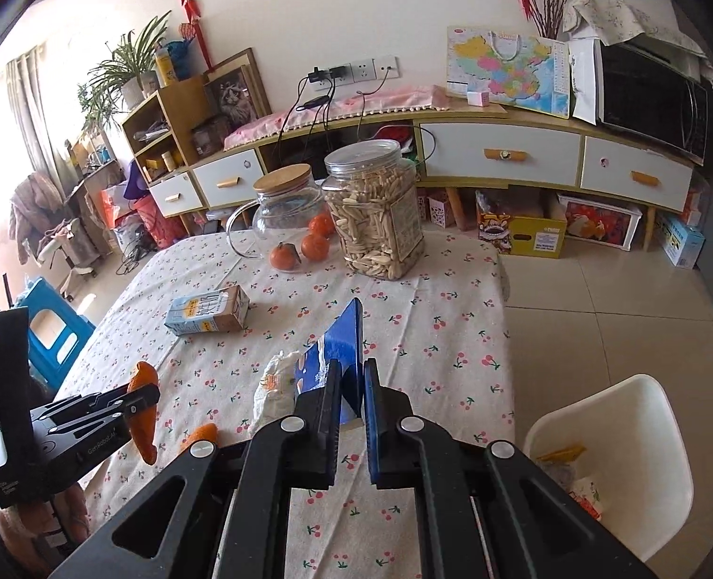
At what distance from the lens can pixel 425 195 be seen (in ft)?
3.21

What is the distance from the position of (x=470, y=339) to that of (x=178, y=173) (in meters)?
1.34

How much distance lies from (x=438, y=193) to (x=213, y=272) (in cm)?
76.8

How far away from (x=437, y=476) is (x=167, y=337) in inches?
17.15

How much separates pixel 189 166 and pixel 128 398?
119.6 centimetres

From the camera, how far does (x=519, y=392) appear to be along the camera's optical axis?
51.0cm

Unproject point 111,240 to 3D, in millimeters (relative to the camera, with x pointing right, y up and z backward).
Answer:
(-2005, 415, -1736)

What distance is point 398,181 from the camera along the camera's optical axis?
0.30 meters

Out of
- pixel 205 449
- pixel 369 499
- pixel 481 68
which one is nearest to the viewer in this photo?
pixel 205 449

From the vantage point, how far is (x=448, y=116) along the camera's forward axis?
2.181ft

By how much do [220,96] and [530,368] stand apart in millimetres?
1548

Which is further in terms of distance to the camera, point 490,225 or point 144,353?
point 490,225

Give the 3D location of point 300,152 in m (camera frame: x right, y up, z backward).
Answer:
(-0.201, 0.491, -0.949)

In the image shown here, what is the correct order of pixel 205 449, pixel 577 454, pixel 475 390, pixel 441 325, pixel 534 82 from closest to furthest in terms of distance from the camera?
pixel 205 449 < pixel 475 390 < pixel 441 325 < pixel 577 454 < pixel 534 82

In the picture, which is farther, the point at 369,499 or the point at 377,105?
the point at 377,105

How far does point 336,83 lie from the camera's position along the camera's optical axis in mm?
915

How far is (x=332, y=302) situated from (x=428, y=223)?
0.77m

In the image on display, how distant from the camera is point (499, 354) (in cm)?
25.4

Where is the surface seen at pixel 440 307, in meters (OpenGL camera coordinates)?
(0.091, -0.020, -0.308)

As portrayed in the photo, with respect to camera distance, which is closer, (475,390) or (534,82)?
(475,390)

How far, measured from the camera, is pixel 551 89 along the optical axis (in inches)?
23.18

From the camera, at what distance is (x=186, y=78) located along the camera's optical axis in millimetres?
909

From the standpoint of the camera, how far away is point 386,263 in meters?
0.34
